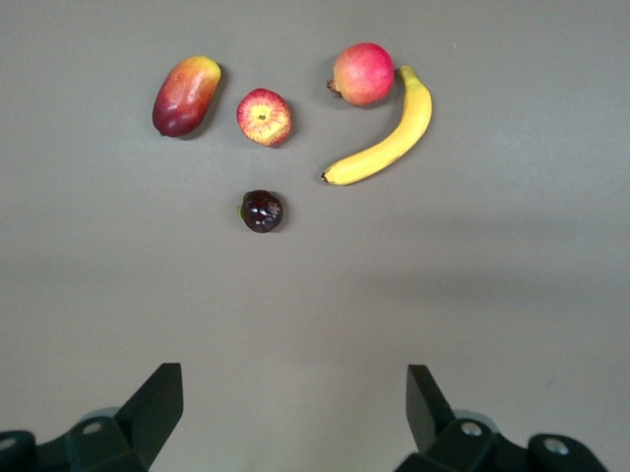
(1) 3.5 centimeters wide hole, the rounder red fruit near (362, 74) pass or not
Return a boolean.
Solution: false
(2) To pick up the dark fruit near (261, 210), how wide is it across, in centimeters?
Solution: 5.9 centimeters
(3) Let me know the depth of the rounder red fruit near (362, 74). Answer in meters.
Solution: 0.472 meters
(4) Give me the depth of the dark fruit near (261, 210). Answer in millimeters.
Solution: 524 millimeters
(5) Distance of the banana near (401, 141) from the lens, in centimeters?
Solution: 51.3 centimeters
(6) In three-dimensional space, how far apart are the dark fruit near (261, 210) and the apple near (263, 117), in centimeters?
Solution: 12.3 centimeters
